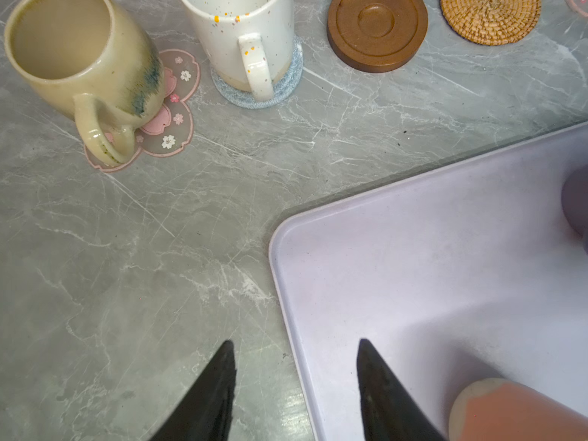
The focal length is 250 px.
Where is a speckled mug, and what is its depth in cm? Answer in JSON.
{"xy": [243, 19], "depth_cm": 18.4}
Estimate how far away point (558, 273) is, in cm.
23.7
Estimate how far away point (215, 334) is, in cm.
24.1
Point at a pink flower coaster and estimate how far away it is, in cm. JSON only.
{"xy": [162, 136], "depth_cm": 27.5}
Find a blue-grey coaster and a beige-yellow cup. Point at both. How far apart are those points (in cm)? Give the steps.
Blue-grey coaster: at (241, 98), depth ≈ 27.4 cm
Beige-yellow cup: at (79, 49), depth ≈ 23.8 cm
Offset across the image ≈ 14.6 cm
Depth offset = 27.4 − 23.8 = 3.6 cm
Distance = √(offset across the image² + depth offset²) = √(14.6² + 3.6²) = 15.0 cm
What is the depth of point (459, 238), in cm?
24.5
